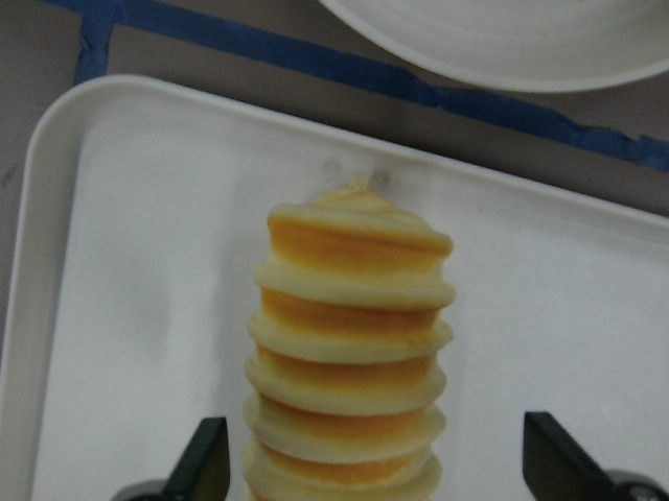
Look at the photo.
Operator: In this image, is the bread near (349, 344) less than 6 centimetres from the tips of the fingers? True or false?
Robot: True
